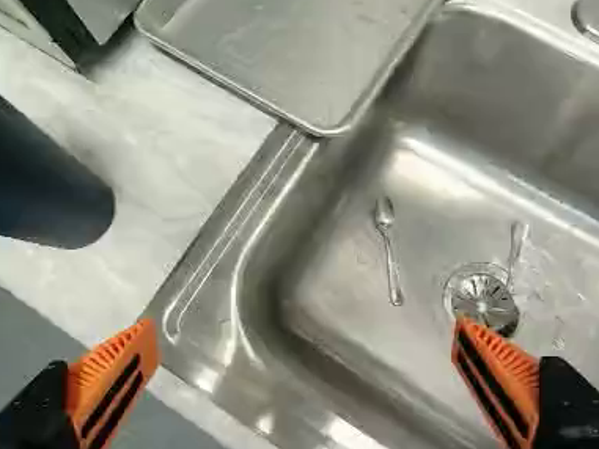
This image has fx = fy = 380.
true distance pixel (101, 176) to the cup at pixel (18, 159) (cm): 13
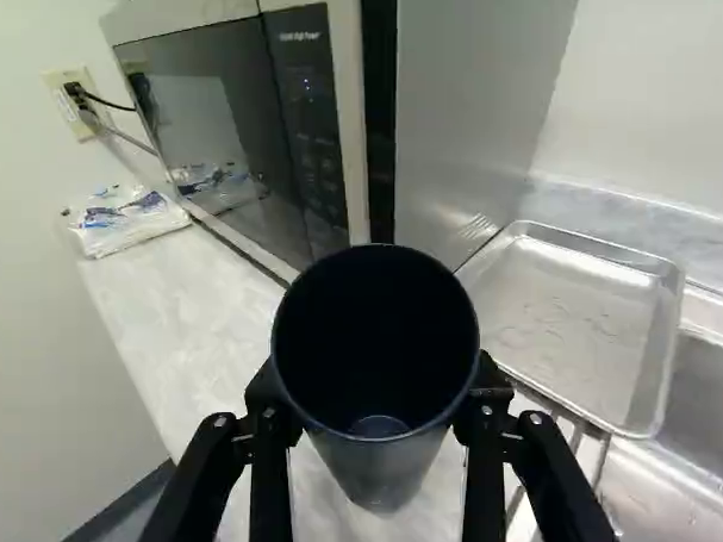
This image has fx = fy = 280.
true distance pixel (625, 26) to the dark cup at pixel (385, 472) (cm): 55
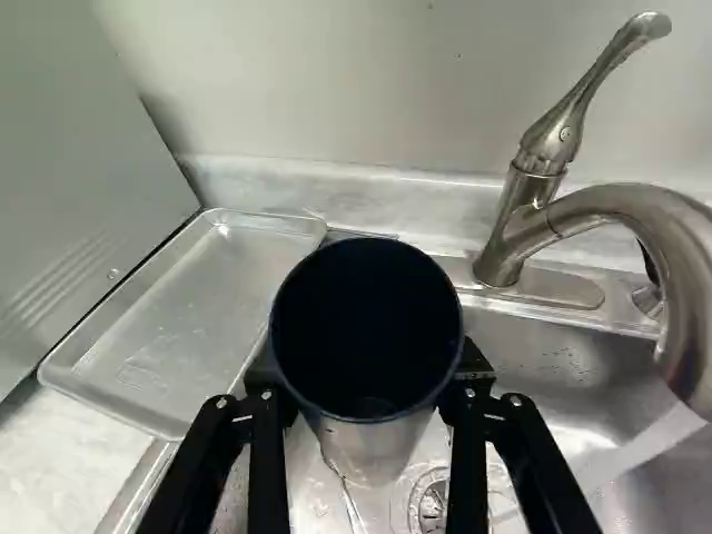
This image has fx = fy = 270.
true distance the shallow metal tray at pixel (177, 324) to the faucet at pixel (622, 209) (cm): 42
